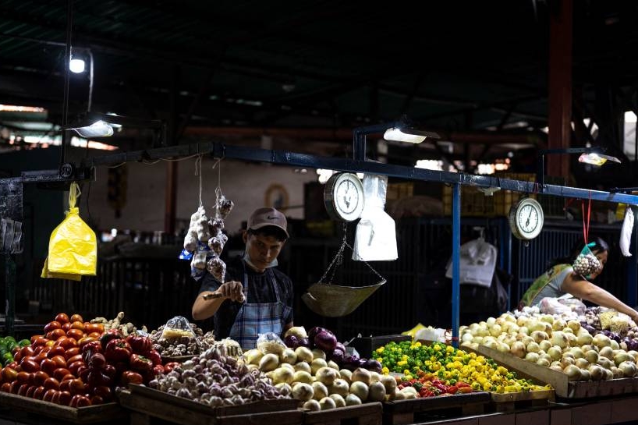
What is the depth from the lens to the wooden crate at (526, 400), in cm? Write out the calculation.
Opposite edges: (491, 402), (555, 397)
True size across the view: about 37.1 cm
Size in the image = sqrt((555 - 491)^2 + (402 - 397)^2) = 64 px
Focal length: about 810 px
Depth = focal length * true size / size in the image = 810 * 37.1 / 64 = 469.5 cm
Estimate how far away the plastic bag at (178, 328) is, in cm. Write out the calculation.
Opposite edges: (161, 335), (195, 335)
True size across the view: about 20.0 cm
Size in the image = 195 - 161 = 34 px
Depth = focal length * true size / size in the image = 810 * 20.0 / 34 = 476.5 cm
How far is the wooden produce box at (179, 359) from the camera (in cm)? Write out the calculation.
Opposite edges: (161, 356), (198, 355)
True size across the view: about 19.8 cm
Size in the image = sqrt((198 - 161)^2 + (356 - 355)^2) = 37 px
Depth = focal length * true size / size in the image = 810 * 19.8 / 37 = 433.5 cm
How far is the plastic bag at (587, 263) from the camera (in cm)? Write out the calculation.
Opposite edges: (589, 243), (589, 279)
True size across the view: about 32.3 cm
Size in the image = 279 - 243 = 36 px
Depth = focal length * true size / size in the image = 810 * 32.3 / 36 = 726.7 cm
